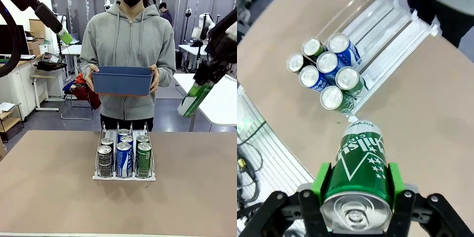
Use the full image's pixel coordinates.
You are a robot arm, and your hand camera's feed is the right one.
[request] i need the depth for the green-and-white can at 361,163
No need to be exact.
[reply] About 12 centimetres.
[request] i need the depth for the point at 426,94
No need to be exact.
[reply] About 46 centimetres.
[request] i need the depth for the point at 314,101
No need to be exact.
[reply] About 55 centimetres.
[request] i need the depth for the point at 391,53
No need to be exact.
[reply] About 49 centimetres.
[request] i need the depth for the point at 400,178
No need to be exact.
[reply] About 12 centimetres.
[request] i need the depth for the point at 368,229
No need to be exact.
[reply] About 10 centimetres.
